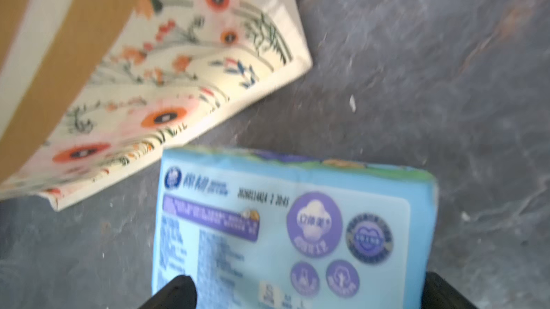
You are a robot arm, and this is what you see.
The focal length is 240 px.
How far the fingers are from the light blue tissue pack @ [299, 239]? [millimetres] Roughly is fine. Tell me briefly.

About 20 mm straight-line.

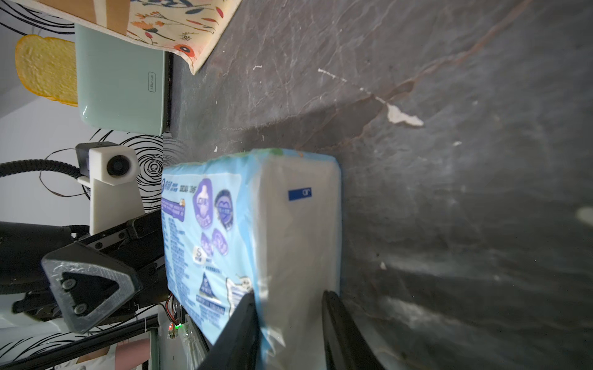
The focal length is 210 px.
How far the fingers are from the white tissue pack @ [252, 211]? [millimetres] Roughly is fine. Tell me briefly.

About 47 mm straight-line.

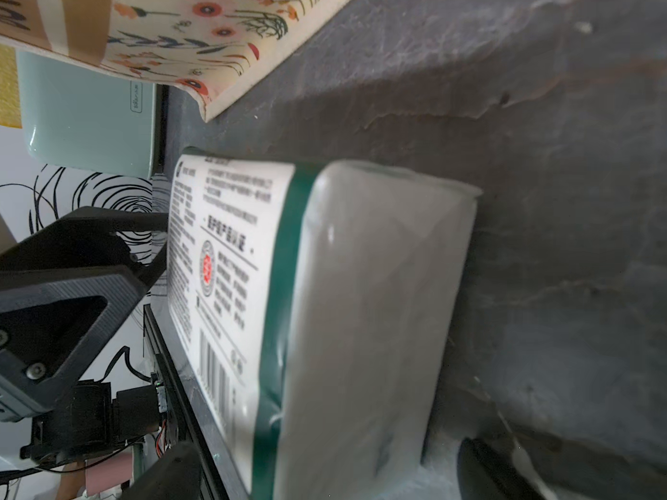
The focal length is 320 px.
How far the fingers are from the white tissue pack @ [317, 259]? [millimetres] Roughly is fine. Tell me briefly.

About 62 mm straight-line.

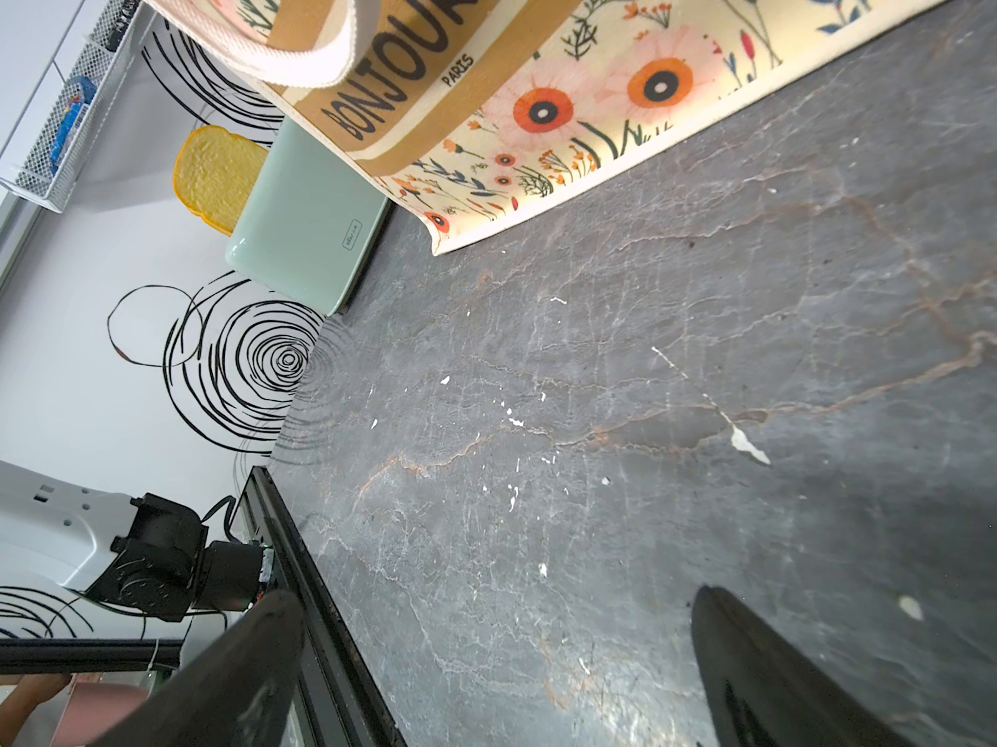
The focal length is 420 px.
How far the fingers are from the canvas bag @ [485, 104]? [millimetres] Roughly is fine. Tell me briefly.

About 231 mm straight-line.

